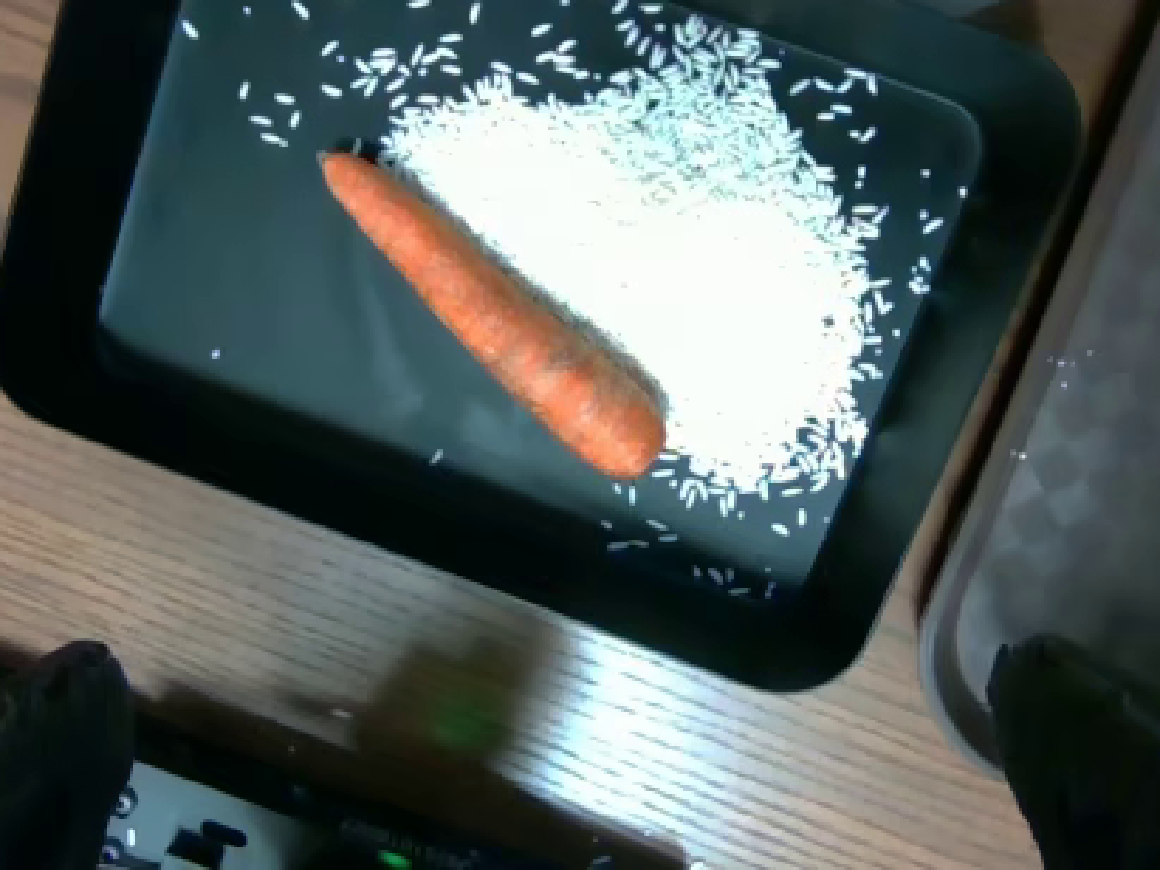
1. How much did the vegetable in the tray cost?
The photo doesn't show its price, so I can't tell.
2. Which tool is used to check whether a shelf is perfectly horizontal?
A spirit level
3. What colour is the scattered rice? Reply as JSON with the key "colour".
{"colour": "white"}
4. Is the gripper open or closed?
Open, fingers wide apart
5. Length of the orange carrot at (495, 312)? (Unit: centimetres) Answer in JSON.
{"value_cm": 13.3}
